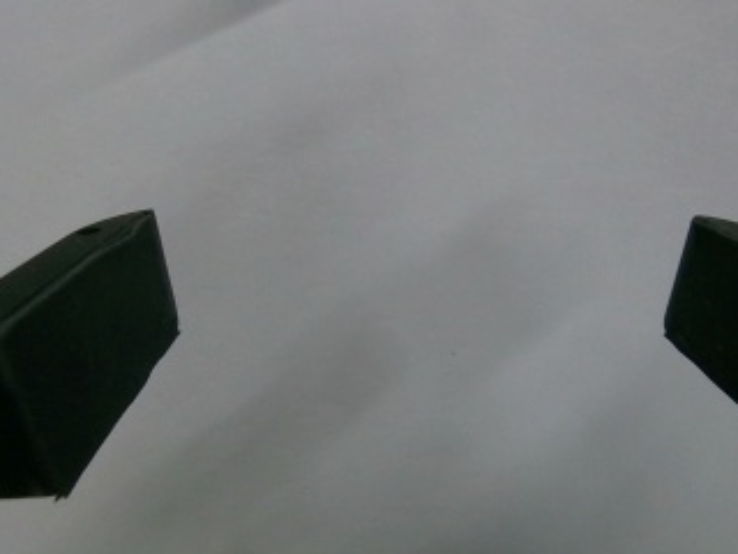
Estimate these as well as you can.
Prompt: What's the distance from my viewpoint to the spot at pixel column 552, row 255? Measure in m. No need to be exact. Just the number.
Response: 0.17

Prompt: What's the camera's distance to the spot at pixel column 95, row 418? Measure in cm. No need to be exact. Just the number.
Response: 7

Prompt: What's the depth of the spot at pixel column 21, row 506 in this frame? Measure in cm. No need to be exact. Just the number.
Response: 14

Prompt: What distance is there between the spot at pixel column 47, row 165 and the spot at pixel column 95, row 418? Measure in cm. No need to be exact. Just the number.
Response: 14

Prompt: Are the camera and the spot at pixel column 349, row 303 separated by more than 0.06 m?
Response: yes

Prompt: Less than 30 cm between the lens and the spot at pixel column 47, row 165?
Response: yes

